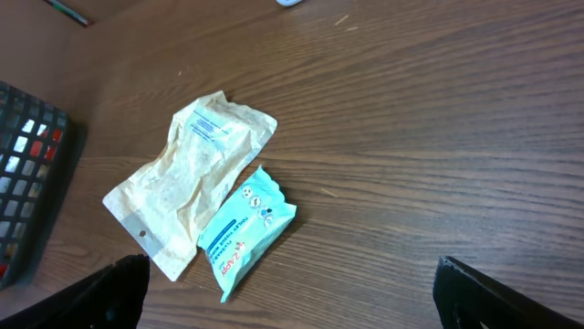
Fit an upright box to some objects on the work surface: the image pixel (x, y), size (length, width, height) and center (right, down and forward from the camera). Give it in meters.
turquoise tissue packet: [239, 233], [0.118, 0.068, 0.034], [-0.045, 0.070, 0.310] m

